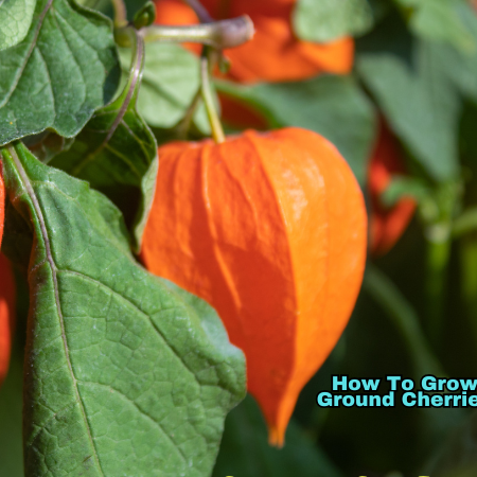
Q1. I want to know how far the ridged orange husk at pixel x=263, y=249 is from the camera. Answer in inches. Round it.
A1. approximately 7 in

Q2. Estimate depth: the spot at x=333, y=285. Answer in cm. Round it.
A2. approximately 20 cm

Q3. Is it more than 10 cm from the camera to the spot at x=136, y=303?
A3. yes

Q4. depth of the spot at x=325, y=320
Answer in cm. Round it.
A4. approximately 20 cm

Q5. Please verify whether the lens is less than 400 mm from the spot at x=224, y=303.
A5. yes

